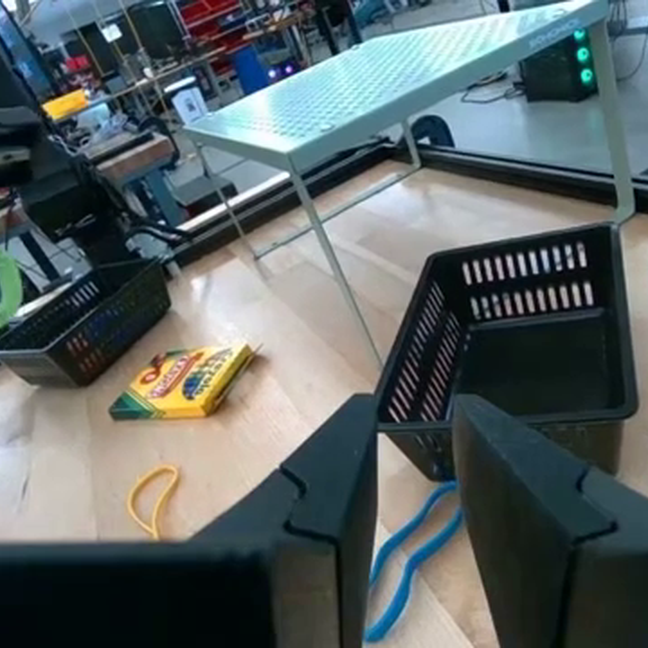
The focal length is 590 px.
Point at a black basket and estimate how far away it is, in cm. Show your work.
Pixel: (58, 350)
Edge pixels: (21, 377), (163, 272)
Apparent span = √((163 − 21)² + (377 − 272)²) = 177 px
Real span ≈ 16.3 cm
Distance = focal length × real span / apparent span = 590 × 16.3 / 177 = 54.3 cm
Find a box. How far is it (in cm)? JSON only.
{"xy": [179, 387], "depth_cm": 43.9}
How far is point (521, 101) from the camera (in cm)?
361.3
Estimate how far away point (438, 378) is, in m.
0.329
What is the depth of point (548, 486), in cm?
7.0
